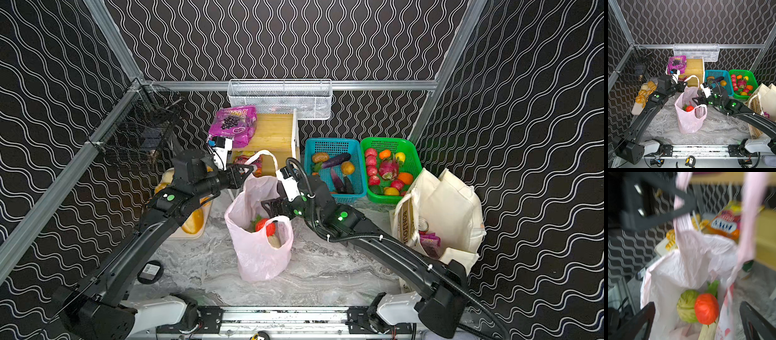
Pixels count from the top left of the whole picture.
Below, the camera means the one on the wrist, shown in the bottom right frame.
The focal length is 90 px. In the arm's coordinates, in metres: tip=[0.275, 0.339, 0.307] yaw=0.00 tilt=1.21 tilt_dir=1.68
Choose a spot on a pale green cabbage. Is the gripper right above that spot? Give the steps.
Pale green cabbage: pixel (686, 308)
Where the gripper would land: (721, 331)
Error right in the picture ≈ -0.085 m
Error up in the picture ≈ 0.046 m
Picture right, in the arm's axes = (cos(yaw), sin(yaw)) = (cos(0.00), sin(0.00)) = (1.000, 0.000)
Picture up, in the arm's axes = (-sin(yaw), cos(yaw)) = (0.000, 1.000)
Move = error right · picture right + error up · picture up = -0.085 · (1.000, 0.000) + 0.046 · (0.000, 1.000) = (-0.085, 0.046) m
Target = tip + move = (0.275, 0.339) + (-0.085, 0.046) = (0.190, 0.385) m
Length of the move = √((-0.085)² + 0.046²) = 0.097 m
Lined up (within 0.02 m)? 0.097 ≥ 0.02, so no
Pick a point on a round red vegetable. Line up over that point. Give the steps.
Round red vegetable: pixel (706, 309)
Where the gripper would land: (721, 331)
Error right in the picture ≈ -0.016 m
Error up in the picture ≈ 0.029 m
Picture right, in the arm's axes = (cos(yaw), sin(yaw)) = (cos(0.00), sin(0.00)) = (1.000, 0.000)
Picture up, in the arm's axes = (-sin(yaw), cos(yaw)) = (0.000, 1.000)
Move = error right · picture right + error up · picture up = -0.016 · (1.000, 0.000) + 0.029 · (0.000, 1.000) = (-0.016, 0.029) m
Target = tip + move = (0.275, 0.339) + (-0.016, 0.029) = (0.259, 0.368) m
Length of the move = √((-0.016)² + 0.029²) = 0.033 m
Lined up already (within 0.02 m)? 0.033 ≥ 0.02, so no
